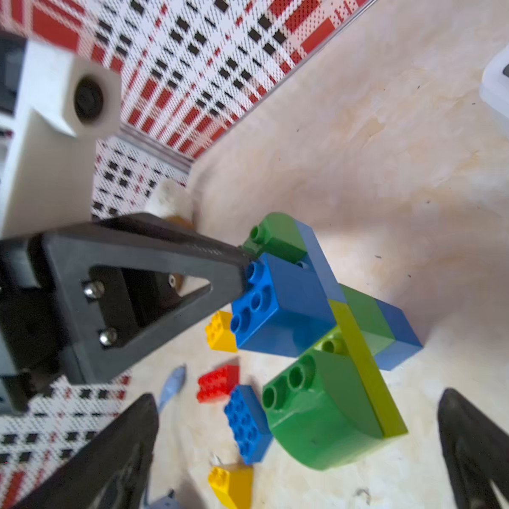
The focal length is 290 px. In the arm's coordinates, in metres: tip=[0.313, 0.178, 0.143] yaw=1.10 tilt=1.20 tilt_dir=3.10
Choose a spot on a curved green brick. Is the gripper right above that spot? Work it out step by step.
Curved green brick: at (321, 418)
Going straight down, the gripper lands at: (317, 414)
Offset right in the image ≈ -0.001 m
Offset up in the image ≈ 0.000 m
Image right, in the arm's axes = (cos(yaw), sin(yaw)) = (cos(1.10), sin(1.10)) = (0.454, 0.891)
Image up, in the arm's axes = (-sin(yaw), cos(yaw)) = (-0.891, 0.454)
Move = offset right · image right + offset up · image up = -0.001 · (0.454, 0.891) + 0.000 · (-0.891, 0.454) = (0.000, -0.001) m
New position = tip + move = (0.313, 0.178) + (0.000, -0.001) = (0.313, 0.177) m
Distance to move = √(0.000² + (-0.001)²) = 0.001 m
Lined up (within 0.02 m)? 0.001 < 0.02, so yes
